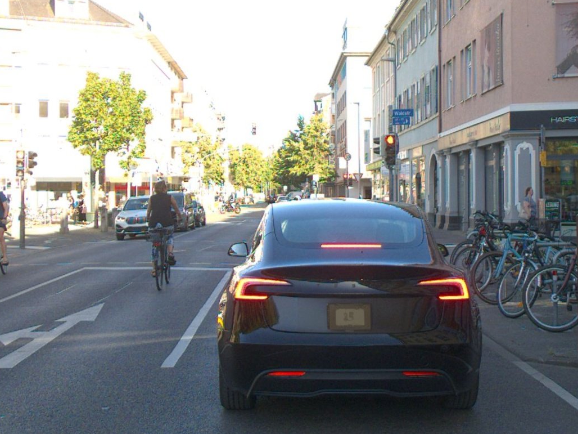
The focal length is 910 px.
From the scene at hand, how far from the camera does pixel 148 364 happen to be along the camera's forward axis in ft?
27.1

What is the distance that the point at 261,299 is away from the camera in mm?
5926

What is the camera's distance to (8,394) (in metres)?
7.09

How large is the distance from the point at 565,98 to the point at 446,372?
73.8 feet

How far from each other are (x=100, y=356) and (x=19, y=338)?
5.53ft

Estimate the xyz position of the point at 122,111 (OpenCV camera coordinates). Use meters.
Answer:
(-8.11, -4.93, 44.46)

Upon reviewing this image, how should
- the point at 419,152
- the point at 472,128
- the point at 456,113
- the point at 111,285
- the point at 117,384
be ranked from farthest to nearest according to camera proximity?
the point at 419,152, the point at 456,113, the point at 472,128, the point at 111,285, the point at 117,384

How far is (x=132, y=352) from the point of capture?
895 cm

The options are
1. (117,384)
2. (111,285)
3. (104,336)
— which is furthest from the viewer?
(111,285)

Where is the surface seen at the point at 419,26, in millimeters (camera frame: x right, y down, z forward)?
(6543, -9059, 44984)

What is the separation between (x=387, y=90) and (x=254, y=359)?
54421mm

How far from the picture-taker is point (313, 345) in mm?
5700

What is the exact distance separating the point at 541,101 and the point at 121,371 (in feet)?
70.3

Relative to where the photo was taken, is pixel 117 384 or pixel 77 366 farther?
pixel 77 366

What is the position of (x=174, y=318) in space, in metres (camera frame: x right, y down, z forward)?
(-1.41, 1.19, 11.27)

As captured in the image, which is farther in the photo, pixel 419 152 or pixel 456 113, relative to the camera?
pixel 419 152

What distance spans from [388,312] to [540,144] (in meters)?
22.5

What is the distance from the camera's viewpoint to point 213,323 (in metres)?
10.8

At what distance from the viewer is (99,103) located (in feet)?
143

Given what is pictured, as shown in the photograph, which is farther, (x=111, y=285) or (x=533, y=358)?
(x=111, y=285)

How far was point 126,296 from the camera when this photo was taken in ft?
45.5

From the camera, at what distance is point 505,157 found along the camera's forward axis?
27.6m

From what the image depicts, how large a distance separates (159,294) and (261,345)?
8749 millimetres
